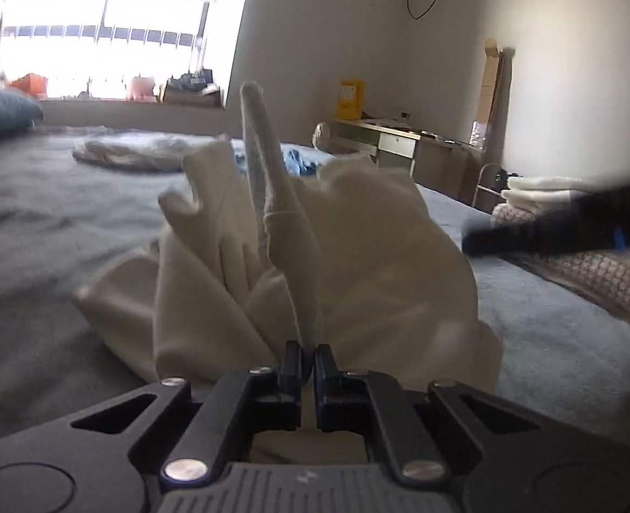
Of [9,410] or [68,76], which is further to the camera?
[68,76]

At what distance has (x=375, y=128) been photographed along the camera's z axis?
220.9 centimetres

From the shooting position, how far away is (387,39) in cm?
256.9

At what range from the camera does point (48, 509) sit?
0.148 feet

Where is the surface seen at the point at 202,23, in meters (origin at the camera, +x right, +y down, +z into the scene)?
(-0.854, -1.788, 2.620)

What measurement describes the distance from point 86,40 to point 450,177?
8.709ft

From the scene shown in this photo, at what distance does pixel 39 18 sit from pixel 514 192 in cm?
306.4

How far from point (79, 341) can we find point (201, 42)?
3.030 m

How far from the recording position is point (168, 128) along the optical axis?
216.2cm

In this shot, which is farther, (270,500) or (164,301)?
(164,301)

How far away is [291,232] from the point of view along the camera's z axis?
146mm

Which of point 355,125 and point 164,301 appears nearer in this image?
point 164,301

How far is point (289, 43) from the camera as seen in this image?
7.544ft

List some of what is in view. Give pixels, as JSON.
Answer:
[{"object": "bunched cream garment", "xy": [366, 256]}]

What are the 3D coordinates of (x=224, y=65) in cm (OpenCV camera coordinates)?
(-57.1, -122.1, 231.8)

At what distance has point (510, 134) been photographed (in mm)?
2011

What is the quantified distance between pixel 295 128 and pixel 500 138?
1278mm

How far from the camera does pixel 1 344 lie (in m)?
0.207
